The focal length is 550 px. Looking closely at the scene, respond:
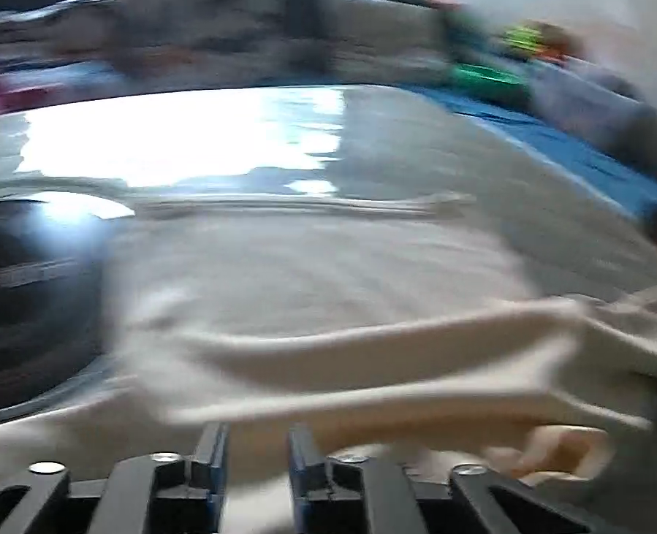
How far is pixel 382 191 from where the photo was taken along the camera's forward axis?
1.656 ft

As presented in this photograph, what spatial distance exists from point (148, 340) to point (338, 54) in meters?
2.18

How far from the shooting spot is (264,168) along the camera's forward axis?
0.50 metres

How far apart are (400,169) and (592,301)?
0.24 meters

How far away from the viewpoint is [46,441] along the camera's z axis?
21.0 centimetres

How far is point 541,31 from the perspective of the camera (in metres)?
2.21

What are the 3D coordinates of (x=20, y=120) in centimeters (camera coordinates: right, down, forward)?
(-34.3, -17.4, 53.4)

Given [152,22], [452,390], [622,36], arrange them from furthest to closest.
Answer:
[622,36], [152,22], [452,390]

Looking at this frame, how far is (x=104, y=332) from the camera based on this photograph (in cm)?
29.0

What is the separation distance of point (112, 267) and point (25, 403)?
4.95 inches

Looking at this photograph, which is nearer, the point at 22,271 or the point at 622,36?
the point at 22,271

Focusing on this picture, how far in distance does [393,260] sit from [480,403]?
0.495 ft

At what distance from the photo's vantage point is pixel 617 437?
26.8cm

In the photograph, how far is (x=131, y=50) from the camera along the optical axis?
1.73 meters

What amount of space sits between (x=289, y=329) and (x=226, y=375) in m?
0.05

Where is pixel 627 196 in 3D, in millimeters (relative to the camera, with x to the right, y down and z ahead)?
(1008, -247, 1626)

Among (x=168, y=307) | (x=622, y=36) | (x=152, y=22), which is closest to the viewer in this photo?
(x=168, y=307)

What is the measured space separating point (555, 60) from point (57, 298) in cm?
238.3

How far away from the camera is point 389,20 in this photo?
89.17 inches

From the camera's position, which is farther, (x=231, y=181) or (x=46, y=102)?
(x=46, y=102)

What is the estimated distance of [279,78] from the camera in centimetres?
203.8

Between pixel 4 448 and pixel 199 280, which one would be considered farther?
pixel 199 280

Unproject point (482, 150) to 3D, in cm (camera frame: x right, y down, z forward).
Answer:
(19.6, -14.7, 66.1)
